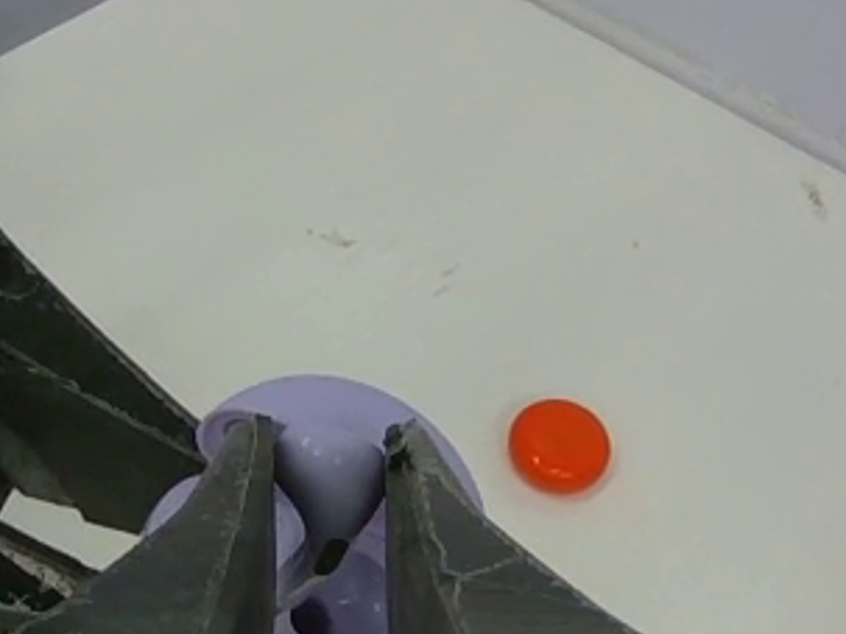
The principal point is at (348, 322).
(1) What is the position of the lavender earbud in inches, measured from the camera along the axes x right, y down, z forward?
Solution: (-0.1, 0.7, 6.1)
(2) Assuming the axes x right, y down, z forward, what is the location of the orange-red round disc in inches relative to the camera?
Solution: (3.9, 2.4, 20.4)
